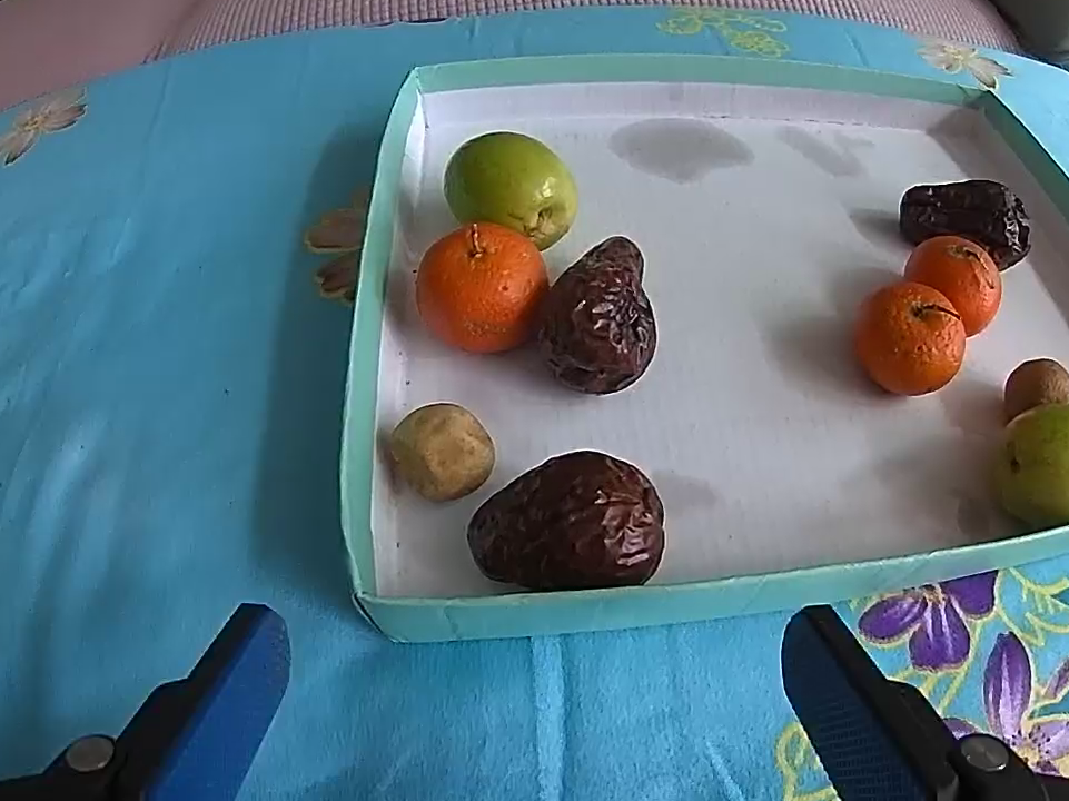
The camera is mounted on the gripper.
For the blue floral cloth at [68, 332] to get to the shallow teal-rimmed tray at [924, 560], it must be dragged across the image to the right.
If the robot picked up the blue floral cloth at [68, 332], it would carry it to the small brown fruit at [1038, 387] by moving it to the right in the frame.
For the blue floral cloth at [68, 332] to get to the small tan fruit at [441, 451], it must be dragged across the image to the right.
